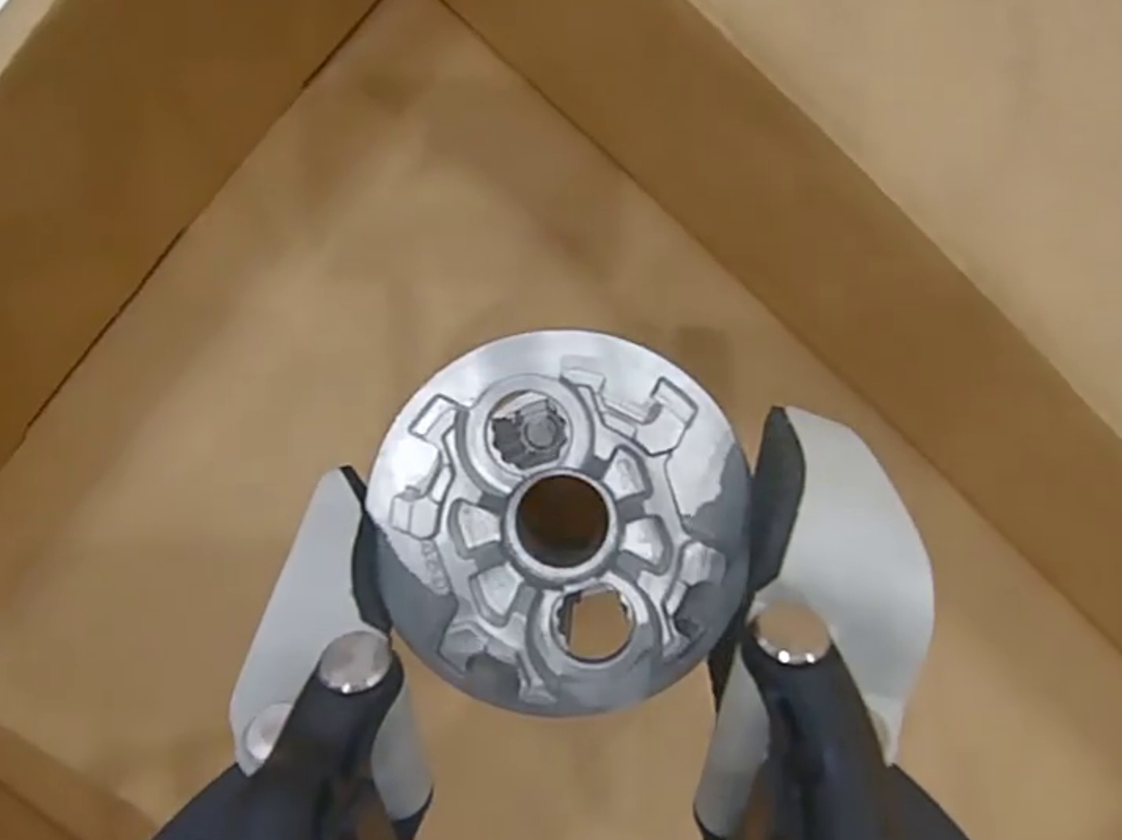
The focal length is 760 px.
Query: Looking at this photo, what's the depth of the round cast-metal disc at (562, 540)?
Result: 113 millimeters.
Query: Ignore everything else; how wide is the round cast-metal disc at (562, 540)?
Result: 54 millimeters.
